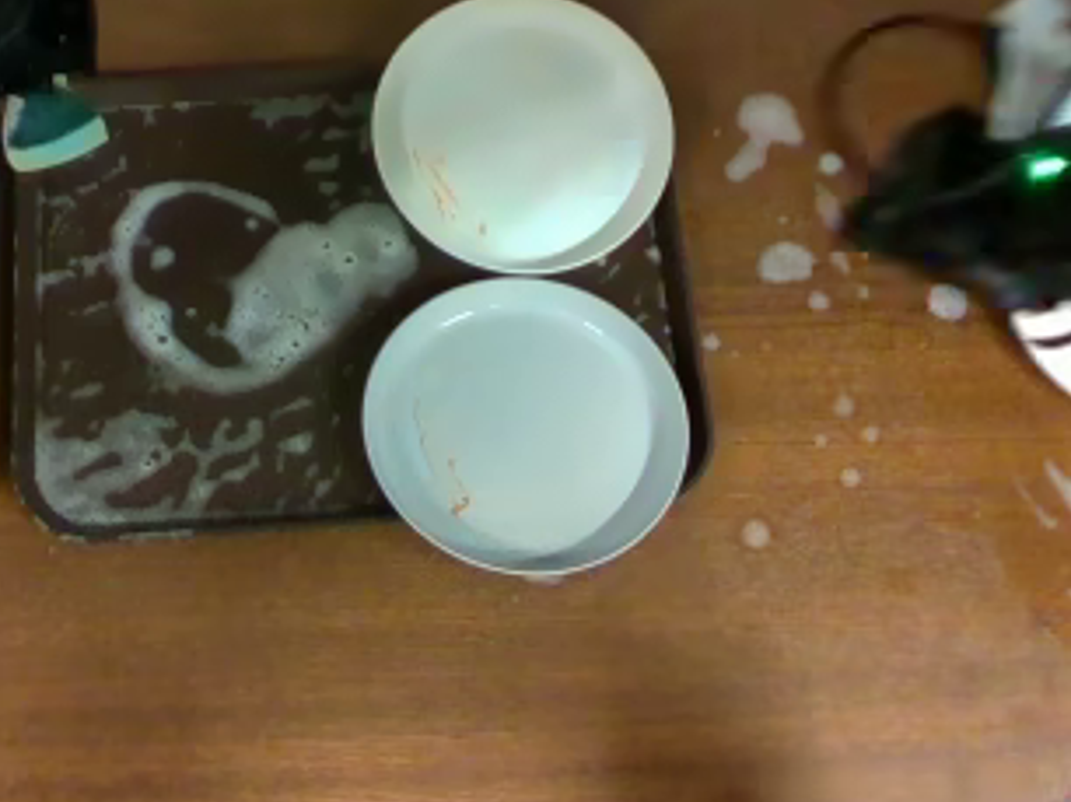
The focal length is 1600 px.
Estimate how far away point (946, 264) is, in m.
0.700
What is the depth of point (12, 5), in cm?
73.5
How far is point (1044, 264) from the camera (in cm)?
68.3
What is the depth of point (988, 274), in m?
0.696
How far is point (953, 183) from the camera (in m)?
0.685
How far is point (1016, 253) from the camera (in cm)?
68.4
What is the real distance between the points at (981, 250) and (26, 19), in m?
0.443
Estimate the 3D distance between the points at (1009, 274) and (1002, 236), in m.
0.022
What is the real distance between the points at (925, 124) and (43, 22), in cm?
41.5
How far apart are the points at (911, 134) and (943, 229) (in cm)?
6.0
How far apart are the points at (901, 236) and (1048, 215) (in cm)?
6.4
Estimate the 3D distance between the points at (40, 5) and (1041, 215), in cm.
46.1
